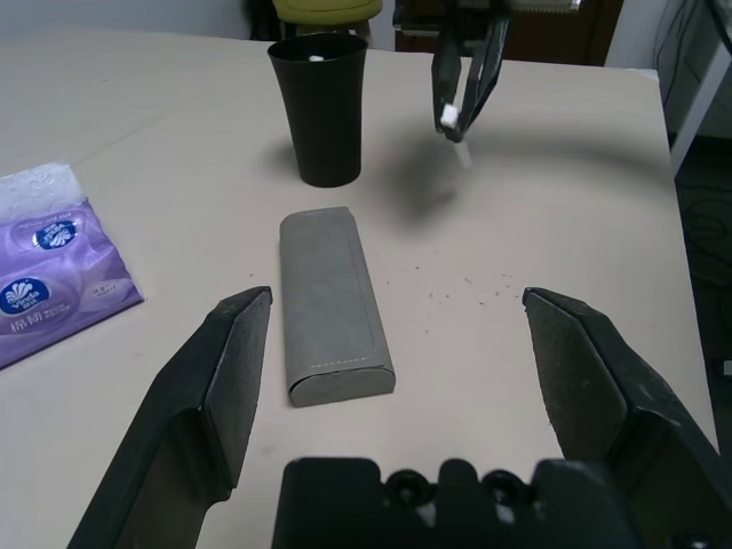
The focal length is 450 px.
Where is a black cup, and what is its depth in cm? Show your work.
Pixel: (318, 108)
Edge pixels: (317, 33), (317, 187)
Size in pixels = 187 − 33 = 154 px
Real size ≈ 13.1 cm
Distance = focal length × real size / size in pixels = 450 × 13.1 / 154 = 38.3 cm
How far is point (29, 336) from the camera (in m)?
0.27
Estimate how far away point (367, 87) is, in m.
0.60
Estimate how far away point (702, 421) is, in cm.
22.4
